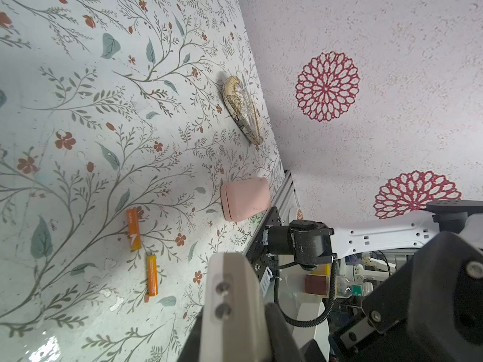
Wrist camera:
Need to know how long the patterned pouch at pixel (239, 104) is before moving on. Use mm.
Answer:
150 mm
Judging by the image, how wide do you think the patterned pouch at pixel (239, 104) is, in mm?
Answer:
53 mm
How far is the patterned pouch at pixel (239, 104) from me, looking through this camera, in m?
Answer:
0.437 m
